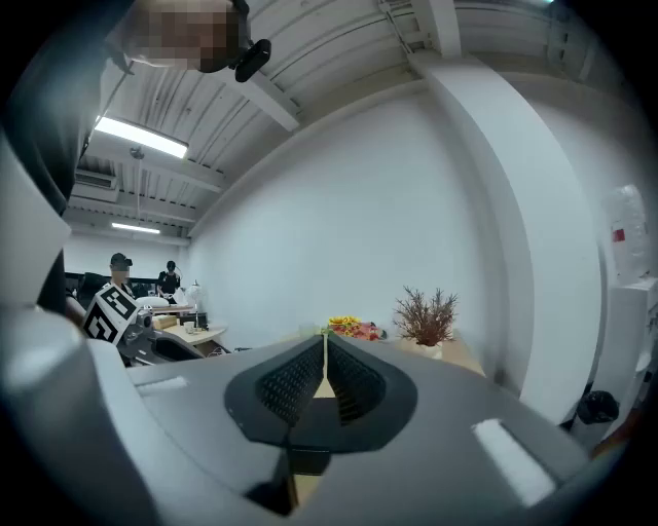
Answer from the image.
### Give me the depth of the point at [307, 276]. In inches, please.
48.1 inches

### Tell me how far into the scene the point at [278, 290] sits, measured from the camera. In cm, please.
139.1 centimeters

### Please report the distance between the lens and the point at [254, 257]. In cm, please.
163.4 centimeters

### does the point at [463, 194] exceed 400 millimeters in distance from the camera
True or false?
true

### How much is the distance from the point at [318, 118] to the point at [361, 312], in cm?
187.1 centimeters

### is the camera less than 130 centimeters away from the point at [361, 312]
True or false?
true

